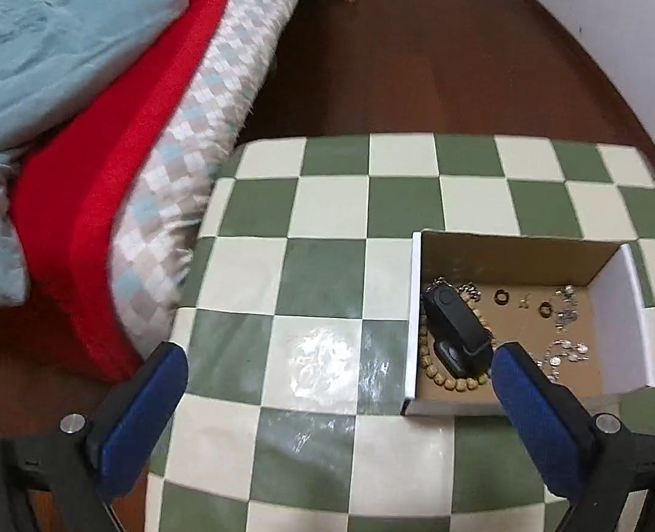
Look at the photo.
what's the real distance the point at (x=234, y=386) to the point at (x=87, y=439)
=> 22.5 cm
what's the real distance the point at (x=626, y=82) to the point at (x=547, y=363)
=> 129.9 cm
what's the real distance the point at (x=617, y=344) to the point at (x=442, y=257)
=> 16.3 cm
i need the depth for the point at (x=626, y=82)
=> 87.4 cm
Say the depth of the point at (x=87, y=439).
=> 6.6 cm
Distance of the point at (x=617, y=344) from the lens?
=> 21.8 cm
